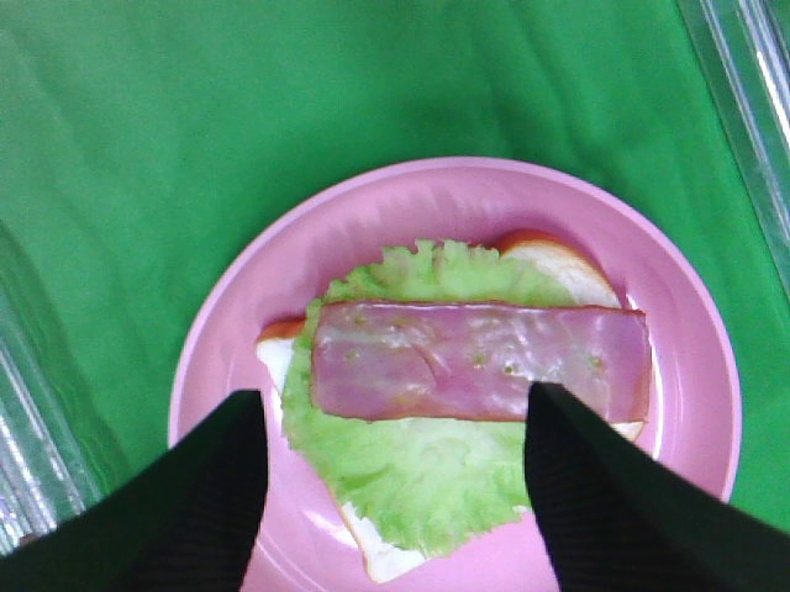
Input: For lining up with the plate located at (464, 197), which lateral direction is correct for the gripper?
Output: right
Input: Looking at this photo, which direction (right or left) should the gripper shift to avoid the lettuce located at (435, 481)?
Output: left
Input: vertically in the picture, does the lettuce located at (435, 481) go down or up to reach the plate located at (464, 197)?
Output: up
